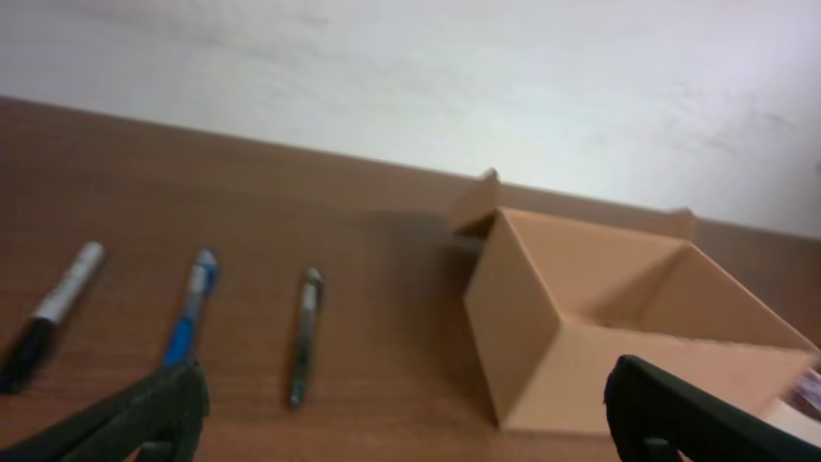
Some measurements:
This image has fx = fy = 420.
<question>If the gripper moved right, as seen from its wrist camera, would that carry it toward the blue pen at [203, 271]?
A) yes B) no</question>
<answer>B</answer>
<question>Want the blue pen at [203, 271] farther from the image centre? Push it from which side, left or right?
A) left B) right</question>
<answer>B</answer>
